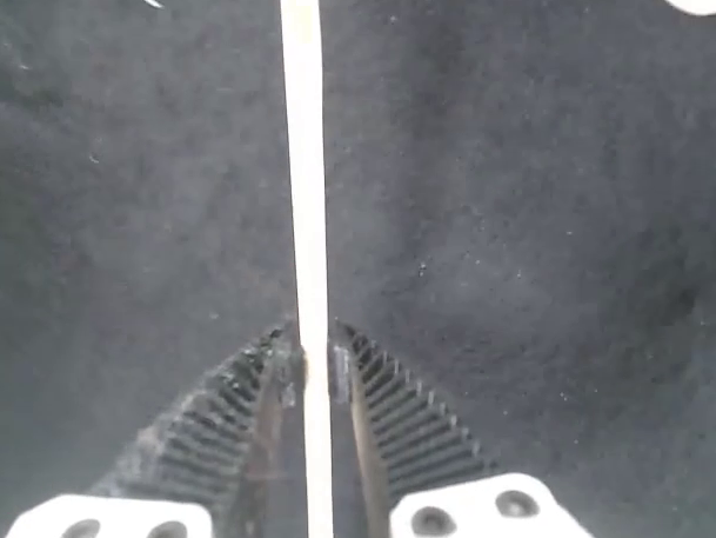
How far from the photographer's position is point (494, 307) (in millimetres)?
171

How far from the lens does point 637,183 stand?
0.168 metres

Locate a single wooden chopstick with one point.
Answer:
(303,164)

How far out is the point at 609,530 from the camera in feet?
0.623

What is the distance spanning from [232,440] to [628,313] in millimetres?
139

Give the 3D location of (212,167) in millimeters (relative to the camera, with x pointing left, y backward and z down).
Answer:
(42, -154, -29)

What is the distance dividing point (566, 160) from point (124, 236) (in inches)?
5.28

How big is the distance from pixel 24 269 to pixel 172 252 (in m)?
0.042

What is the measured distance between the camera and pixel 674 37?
0.529 ft

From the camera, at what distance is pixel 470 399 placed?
17.5cm

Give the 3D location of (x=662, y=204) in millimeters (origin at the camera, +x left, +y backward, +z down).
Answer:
(-95, -170, -20)

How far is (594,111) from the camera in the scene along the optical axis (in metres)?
0.163

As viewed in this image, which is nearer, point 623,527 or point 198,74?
point 198,74

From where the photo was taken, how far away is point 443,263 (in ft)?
0.545

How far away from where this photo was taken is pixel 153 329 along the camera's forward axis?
160 millimetres

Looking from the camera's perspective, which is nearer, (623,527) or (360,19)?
(360,19)

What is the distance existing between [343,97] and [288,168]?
0.026 metres
